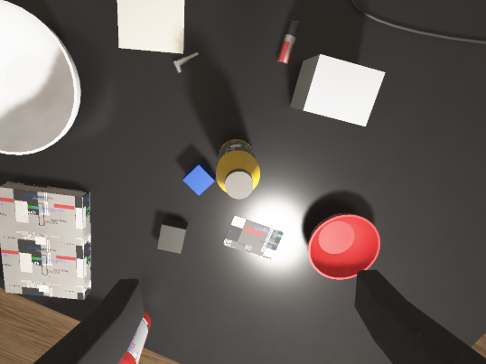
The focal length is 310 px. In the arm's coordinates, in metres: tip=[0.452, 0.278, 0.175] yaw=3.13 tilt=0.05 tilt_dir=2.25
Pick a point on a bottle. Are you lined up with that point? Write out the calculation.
Bottle: at (238, 168)
Where the gripper would land: (237, 181)
Error right in the image ≈ 0.001 m
Error up in the image ≈ 0.011 m
Image right, in the arm's axes = (cos(yaw), sin(yaw)) = (cos(3.13), sin(3.13)) = (-1.000, 0.012)
Image up, in the arm's axes = (-sin(yaw), cos(yaw)) = (-0.012, -1.000)
Move = error right × image right + error up × image up = 0.001 × (-1.000, 0.012) + 0.011 × (-0.012, -1.000) = (-0.001, -0.011) m
New position = tip + move = (0.452, 0.278) + (-0.001, -0.011) = (0.451, 0.267) m
Distance to move = √((-0.001)² + (-0.011)²) = 0.011 m
Lined up (within 0.02 m)? 0.011 < 0.02, so yes
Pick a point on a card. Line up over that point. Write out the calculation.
Card: at (253, 238)
Where the gripper would land: (237, 181)
Error right in the image ≈ 0.023 m
Error up in the image ≈ -0.139 m
Image right, in the arm's axes = (cos(yaw), sin(yaw)) = (cos(3.13), sin(3.13)) = (-1.000, 0.012)
Image up, in the arm's axes = (-sin(yaw), cos(yaw)) = (-0.012, -1.000)
Move = error right × image right + error up × image up = 0.023 × (-1.000, 0.012) + (-0.139) × (-0.012, -1.000) = (-0.021, 0.139) m
New position = tip + move = (0.452, 0.278) + (-0.021, 0.139) = (0.431, 0.417) m
Distance to move = √((-0.021)² + 0.139²) = 0.141 m
Lined up before the move (within 0.02 m)? 0.141 ≥ 0.02, so no
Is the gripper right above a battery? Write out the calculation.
Battery: at (288, 42)
Where the gripper would land: (237, 181)
Error right in the image ≈ 0.075 m
Error up in the image ≈ 0.145 m
Image right, in the arm's axes = (cos(yaw), sin(yaw)) = (cos(3.13), sin(3.13)) = (-1.000, 0.012)
Image up, in the arm's axes = (-sin(yaw), cos(yaw)) = (-0.012, -1.000)
Move = error right × image right + error up × image up = 0.075 × (-1.000, 0.012) + 0.145 × (-0.012, -1.000) = (-0.077, -0.144) m
New position = tip + move = (0.452, 0.278) + (-0.077, -0.144) = (0.375, 0.134) m
Distance to move = √((-0.077)² + (-0.144)²) = 0.163 m
Lined up (within 0.02 m)? 0.163 ≥ 0.02, so no
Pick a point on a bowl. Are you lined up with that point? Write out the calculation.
Bowl: at (343, 246)
Where the gripper would land: (237, 181)
Error right in the image ≈ 0.170 m
Error up in the image ≈ -0.160 m
Image right, in the arm's axes = (cos(yaw), sin(yaw)) = (cos(3.13), sin(3.13)) = (-1.000, 0.012)
Image up, in the arm's axes = (-sin(yaw), cos(yaw)) = (-0.012, -1.000)
Move = error right × image right + error up × image up = 0.170 × (-1.000, 0.012) + (-0.160) × (-0.012, -1.000) = (-0.168, 0.162) m
New position = tip + move = (0.452, 0.278) + (-0.168, 0.162) = (0.284, 0.440) m
Distance to move = √((-0.168)² + 0.162²) = 0.233 m
Lined up (within 0.02 m)? 0.233 ≥ 0.02, so no
